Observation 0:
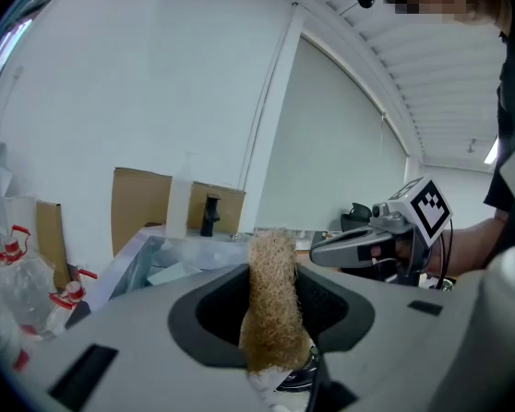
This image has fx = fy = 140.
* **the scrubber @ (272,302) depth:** 10.0 cm
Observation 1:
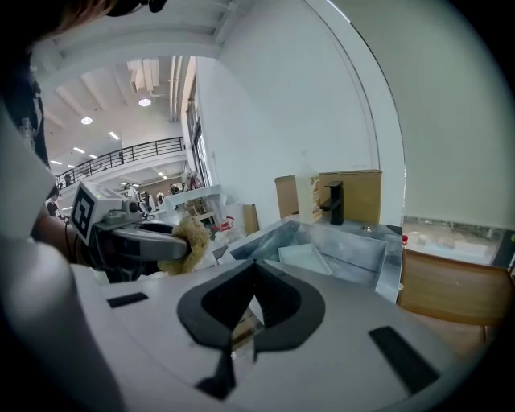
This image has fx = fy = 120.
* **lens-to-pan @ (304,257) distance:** 47.8 cm
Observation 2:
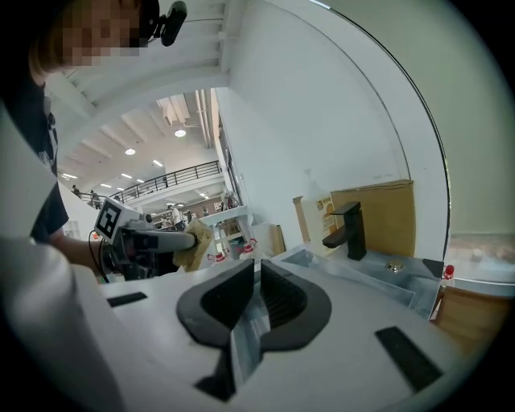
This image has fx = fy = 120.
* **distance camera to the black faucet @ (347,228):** 28.8 cm
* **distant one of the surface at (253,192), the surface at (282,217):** The surface at (253,192)
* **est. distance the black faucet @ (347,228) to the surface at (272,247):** 107.5 cm
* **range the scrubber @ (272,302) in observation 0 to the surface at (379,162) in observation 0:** 227.2 cm
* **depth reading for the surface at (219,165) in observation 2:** 543.4 cm
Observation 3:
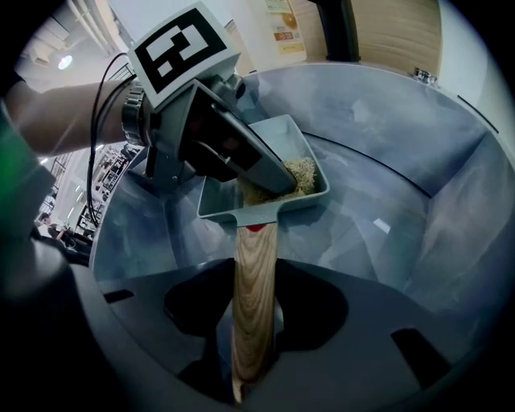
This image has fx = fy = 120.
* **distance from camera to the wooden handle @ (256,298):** 7.6 cm
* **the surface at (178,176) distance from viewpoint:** 10.5 cm
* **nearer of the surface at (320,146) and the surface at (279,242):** The surface at (279,242)
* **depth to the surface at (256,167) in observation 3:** 9.8 cm
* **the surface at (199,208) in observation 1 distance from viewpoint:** 214.0 cm
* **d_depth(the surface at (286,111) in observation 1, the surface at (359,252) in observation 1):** 27.7 cm
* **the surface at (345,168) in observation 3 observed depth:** 15.8 cm
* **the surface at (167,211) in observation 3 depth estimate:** 23.7 cm
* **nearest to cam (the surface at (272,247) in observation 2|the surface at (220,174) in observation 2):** The surface at (272,247) in observation 2
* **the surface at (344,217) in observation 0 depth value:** 117.4 cm
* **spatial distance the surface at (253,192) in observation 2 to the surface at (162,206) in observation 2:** 575.7 cm
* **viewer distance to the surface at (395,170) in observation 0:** 179.8 cm
